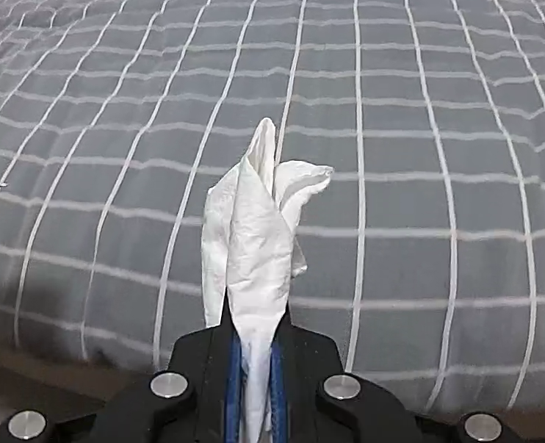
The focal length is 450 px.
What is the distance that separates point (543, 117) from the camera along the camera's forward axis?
277 mm

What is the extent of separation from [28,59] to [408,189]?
37.8cm

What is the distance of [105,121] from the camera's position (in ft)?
1.037

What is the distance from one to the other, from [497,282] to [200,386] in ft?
0.611

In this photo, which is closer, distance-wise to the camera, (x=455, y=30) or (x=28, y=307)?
(x=28, y=307)

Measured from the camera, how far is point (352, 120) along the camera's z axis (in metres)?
0.285

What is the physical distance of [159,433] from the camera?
0.069 metres

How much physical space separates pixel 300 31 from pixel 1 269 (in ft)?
0.983

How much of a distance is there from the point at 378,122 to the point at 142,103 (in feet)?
0.579

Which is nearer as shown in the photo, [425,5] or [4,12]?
[425,5]

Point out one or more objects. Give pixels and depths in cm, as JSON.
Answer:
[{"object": "crumpled white tissue", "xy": [259, 238], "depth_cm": 12.7}]

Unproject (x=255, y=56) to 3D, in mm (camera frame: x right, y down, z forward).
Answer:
(-13, -132, 347)

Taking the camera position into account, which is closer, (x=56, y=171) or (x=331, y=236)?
(x=331, y=236)

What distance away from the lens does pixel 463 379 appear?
212 millimetres

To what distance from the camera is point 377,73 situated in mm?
321

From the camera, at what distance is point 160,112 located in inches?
12.35

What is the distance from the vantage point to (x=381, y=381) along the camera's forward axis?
0.216 meters

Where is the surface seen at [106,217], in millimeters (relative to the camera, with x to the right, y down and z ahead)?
(-98, -1, 256)
